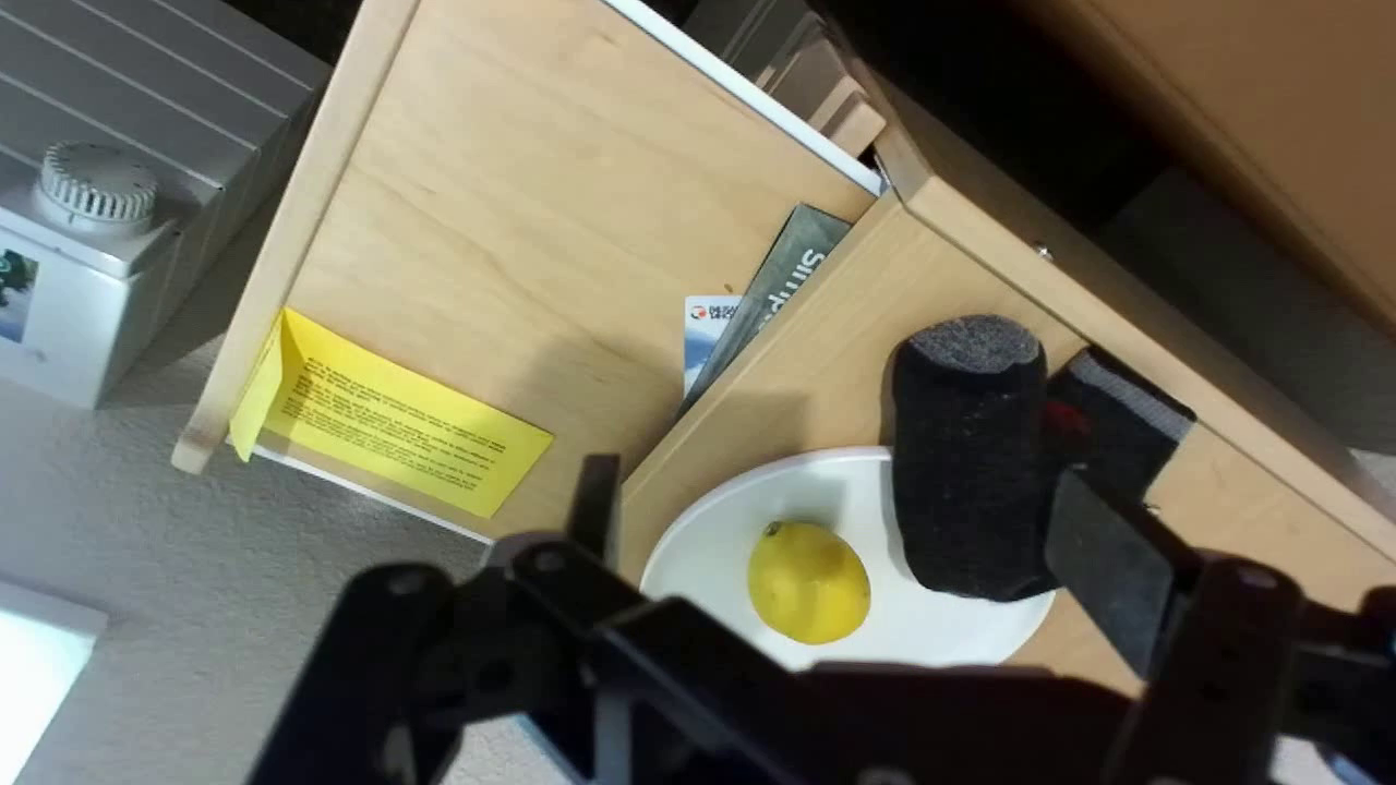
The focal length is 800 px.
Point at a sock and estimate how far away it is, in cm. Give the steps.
Location: (972, 363)
Endpoints: (892, 462), (1041, 455)
Size in the image = √((1041 − 892)² + (462 − 455)²) = 149 px
Physical size ≈ 7.4 cm
Distance from the camera = focal length × physical size / size in the image = 800 × 7.4 / 149 = 39.7 cm
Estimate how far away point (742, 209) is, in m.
0.403
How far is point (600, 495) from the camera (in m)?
0.136
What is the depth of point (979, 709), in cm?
9.1
